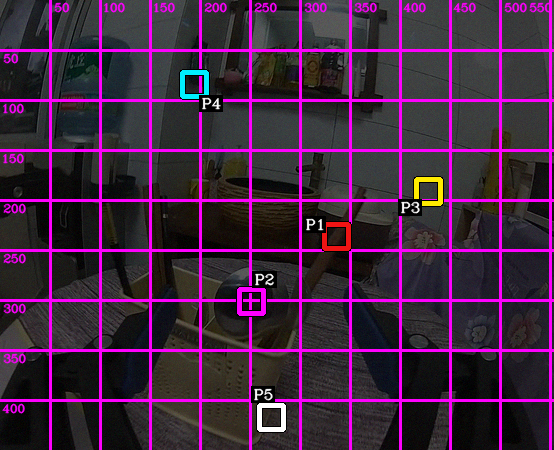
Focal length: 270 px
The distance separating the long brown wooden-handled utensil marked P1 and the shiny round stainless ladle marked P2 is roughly 88 mm.
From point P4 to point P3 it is 1129 mm.
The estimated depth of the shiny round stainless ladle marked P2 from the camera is 154 mm.
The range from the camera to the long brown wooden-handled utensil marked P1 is 207 mm.
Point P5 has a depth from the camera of 243 mm.
